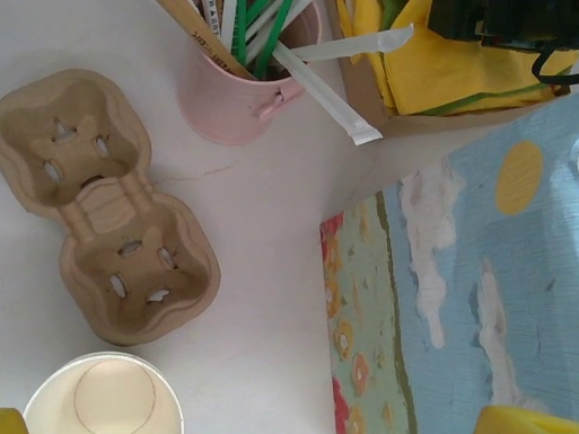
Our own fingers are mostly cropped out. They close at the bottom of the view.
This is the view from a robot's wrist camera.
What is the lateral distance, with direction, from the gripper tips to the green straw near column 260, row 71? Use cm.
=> 1.0cm right
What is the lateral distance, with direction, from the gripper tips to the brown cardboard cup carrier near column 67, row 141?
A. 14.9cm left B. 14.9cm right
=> A
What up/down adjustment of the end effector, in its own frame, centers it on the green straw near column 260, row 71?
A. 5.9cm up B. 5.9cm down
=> A
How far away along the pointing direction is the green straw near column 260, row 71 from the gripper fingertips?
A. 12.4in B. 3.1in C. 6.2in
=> A
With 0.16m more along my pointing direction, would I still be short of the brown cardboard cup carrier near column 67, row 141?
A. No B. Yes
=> B
